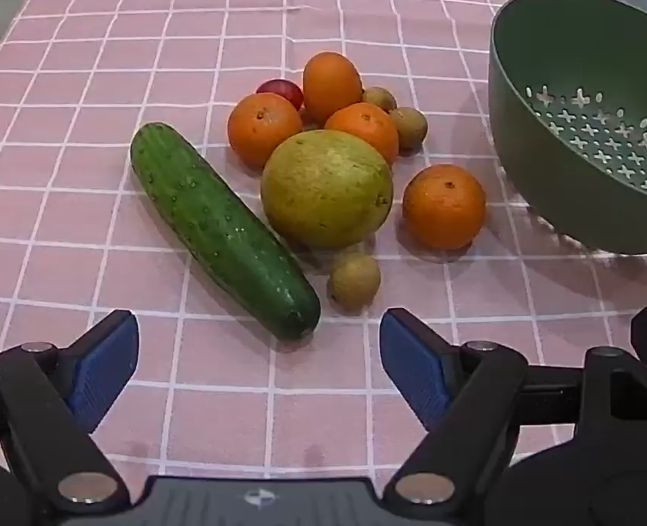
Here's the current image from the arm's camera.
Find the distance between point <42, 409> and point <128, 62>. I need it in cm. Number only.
37

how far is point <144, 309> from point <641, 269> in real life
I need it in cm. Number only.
29

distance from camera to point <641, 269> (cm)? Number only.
32

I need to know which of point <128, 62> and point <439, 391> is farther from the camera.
point <128, 62>

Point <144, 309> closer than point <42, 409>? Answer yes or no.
no

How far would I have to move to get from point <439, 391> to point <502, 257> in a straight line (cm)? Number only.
23

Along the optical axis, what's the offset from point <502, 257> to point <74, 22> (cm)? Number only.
9

